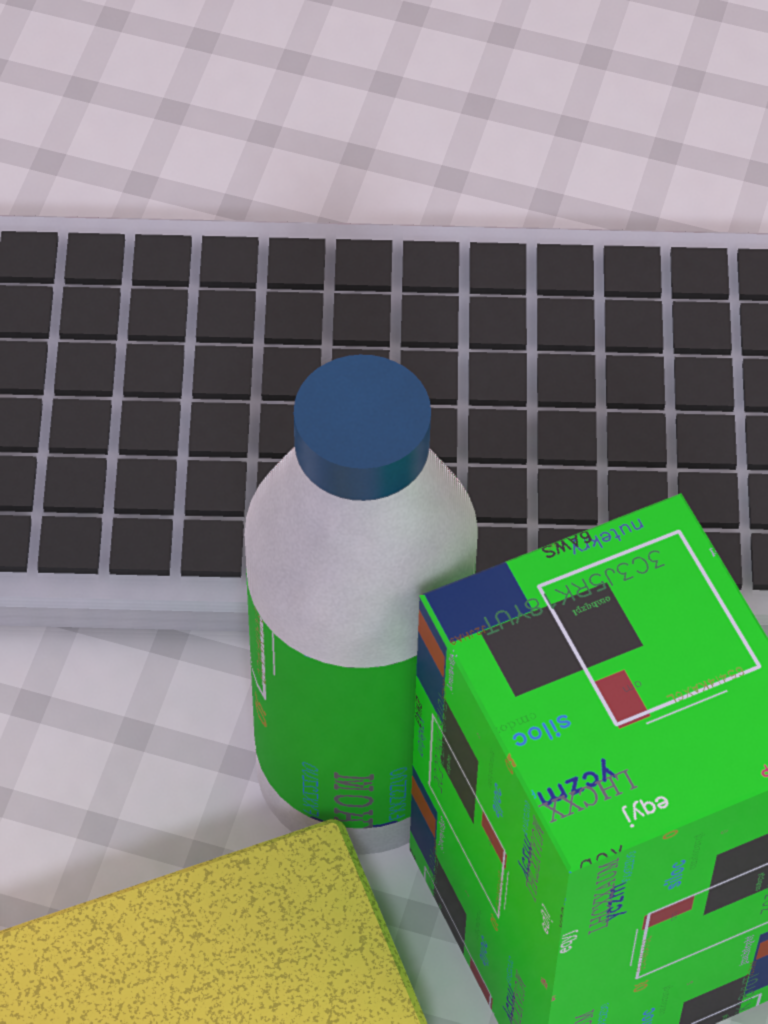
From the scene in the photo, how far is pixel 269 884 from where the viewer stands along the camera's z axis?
782 millimetres

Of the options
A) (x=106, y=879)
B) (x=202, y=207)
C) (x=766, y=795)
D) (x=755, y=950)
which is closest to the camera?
(x=766, y=795)

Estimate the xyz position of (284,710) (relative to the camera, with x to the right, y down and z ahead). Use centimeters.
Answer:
(-2.4, 4.8, 76.9)

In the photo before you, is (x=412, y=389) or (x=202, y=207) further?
(x=202, y=207)

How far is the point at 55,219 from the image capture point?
2.987ft

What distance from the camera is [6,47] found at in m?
0.963

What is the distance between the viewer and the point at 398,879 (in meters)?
0.816

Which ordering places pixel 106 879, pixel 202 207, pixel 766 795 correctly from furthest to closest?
1. pixel 202 207
2. pixel 106 879
3. pixel 766 795

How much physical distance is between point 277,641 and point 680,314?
0.202 meters

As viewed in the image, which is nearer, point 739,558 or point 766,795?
point 766,795

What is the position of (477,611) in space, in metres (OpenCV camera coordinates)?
(0.021, 0.022, 0.709)

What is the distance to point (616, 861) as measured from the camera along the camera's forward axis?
68.2 cm

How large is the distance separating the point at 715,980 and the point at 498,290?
222 mm

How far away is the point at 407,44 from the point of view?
96.5cm

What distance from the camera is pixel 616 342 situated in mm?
886

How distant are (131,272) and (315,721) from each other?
0.189 meters

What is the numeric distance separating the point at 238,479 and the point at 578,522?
9.2cm

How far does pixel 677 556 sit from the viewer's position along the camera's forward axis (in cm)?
71.7

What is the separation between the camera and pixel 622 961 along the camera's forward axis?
0.732 meters

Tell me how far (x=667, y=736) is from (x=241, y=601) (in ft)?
0.599

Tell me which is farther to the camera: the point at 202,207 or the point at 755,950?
the point at 202,207

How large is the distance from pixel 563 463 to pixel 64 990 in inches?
8.10

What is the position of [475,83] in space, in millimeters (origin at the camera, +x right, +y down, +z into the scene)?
(27, -129, 957)
